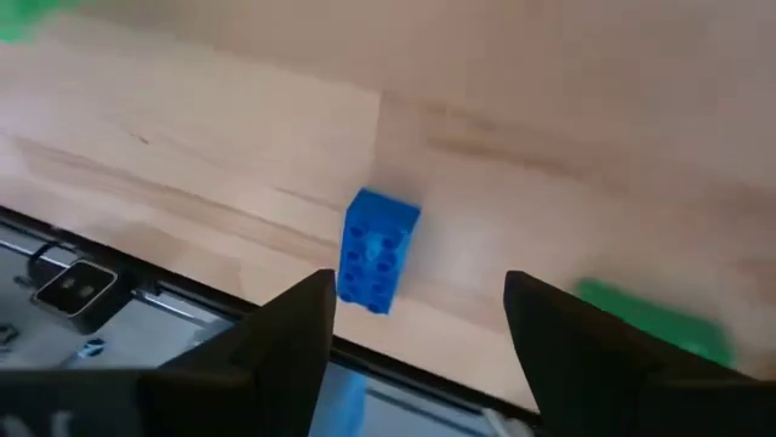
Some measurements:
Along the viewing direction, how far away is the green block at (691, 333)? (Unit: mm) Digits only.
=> 173
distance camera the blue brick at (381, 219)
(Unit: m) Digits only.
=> 0.178
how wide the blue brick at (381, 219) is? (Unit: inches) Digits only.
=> 1.2
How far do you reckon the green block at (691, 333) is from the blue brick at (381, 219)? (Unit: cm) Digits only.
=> 14.8
